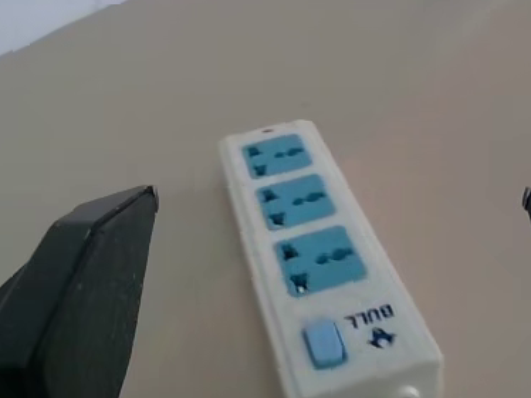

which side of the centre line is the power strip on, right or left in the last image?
Right.
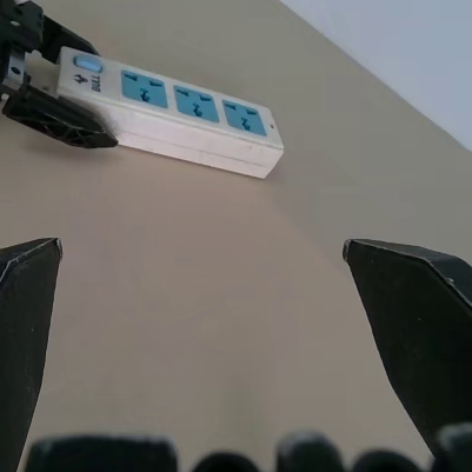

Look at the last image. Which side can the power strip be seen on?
Left.
